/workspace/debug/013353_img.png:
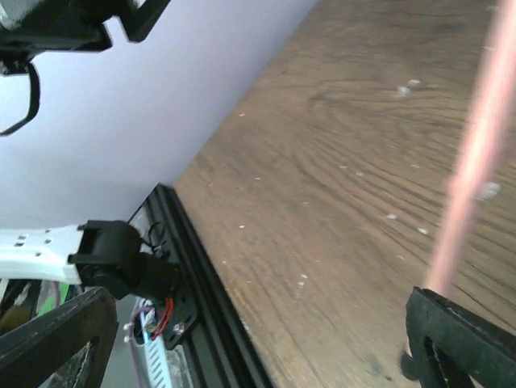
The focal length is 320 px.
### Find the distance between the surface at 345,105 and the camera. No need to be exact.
Its depth is about 429 millimetres.

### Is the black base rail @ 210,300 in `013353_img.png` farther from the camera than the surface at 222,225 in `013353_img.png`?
nope

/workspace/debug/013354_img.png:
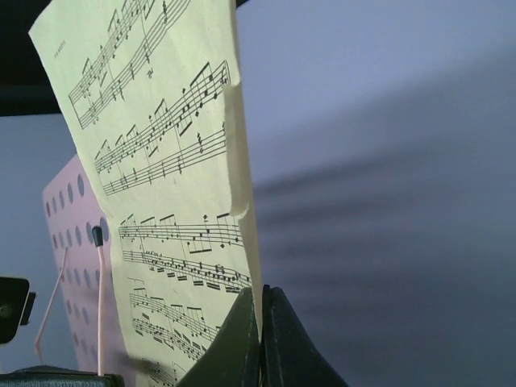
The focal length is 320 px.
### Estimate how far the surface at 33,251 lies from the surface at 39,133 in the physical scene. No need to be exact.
roughly 278 millimetres

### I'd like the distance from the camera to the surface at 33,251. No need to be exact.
Maybe 688 millimetres.

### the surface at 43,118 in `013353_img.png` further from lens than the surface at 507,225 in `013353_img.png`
yep

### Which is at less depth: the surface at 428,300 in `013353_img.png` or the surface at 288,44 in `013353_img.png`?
I'd say the surface at 428,300 in `013353_img.png`.

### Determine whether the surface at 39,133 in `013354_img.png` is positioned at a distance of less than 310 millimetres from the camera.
nope

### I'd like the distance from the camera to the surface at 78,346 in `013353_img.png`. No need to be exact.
About 75 millimetres from the camera.

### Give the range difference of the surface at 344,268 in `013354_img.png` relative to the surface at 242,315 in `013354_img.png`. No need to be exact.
The gap is 110 millimetres.

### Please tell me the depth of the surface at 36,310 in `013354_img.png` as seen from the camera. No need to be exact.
Approximately 656 millimetres.

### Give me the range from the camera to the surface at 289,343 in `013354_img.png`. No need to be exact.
Somewhere near 63 millimetres.

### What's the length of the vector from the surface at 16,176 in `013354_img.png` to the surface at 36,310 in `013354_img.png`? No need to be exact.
Close to 298 millimetres.

